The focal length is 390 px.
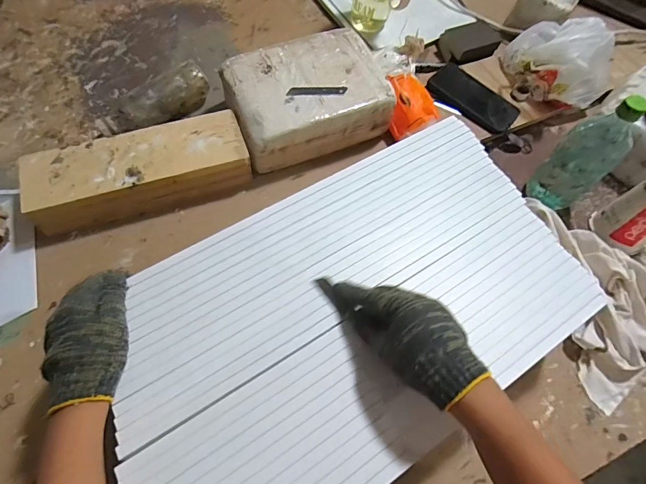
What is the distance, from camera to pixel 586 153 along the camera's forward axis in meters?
0.581

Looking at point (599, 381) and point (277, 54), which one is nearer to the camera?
point (599, 381)

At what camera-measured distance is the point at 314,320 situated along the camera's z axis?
0.430 meters

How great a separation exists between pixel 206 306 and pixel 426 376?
0.244 metres

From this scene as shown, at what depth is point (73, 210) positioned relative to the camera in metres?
0.551

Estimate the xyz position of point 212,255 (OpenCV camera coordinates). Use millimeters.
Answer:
(-136, 16, 462)

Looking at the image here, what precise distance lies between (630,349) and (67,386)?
2.176ft

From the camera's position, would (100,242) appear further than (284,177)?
No

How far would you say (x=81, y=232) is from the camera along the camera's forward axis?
589mm

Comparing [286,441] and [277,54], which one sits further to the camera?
[277,54]

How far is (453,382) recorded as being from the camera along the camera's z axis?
0.326 m

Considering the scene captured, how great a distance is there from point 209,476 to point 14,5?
97.1 cm

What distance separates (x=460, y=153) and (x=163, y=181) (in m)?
0.443

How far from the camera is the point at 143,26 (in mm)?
790

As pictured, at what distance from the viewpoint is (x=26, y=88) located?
2.286 feet

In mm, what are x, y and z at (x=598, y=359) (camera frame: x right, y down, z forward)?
(373, 160, 554)

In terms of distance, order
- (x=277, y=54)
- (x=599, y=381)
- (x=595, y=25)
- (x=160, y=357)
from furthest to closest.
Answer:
1. (x=595, y=25)
2. (x=277, y=54)
3. (x=599, y=381)
4. (x=160, y=357)

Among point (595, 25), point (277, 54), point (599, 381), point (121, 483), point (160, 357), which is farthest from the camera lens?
point (595, 25)

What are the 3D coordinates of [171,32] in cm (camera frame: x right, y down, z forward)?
(-32.2, -44.3, 79.3)

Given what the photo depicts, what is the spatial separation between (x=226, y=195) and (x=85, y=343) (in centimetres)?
35.0

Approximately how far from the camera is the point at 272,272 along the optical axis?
0.455 meters

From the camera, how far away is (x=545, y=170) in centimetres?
64.9

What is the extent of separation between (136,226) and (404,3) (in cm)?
63.0
